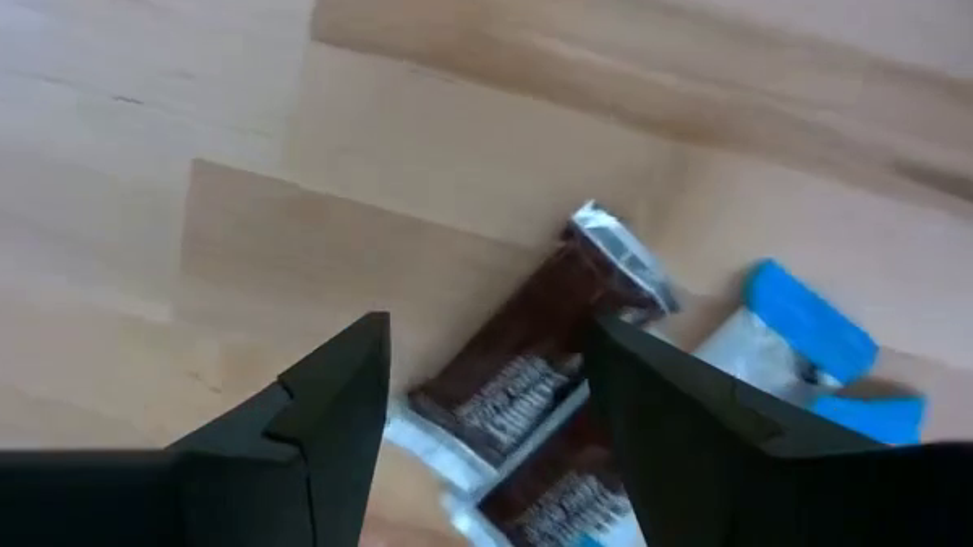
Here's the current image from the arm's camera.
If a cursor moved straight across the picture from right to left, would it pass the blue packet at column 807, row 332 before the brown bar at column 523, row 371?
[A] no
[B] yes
B
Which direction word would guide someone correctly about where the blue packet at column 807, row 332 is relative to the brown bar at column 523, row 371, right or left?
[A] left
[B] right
B
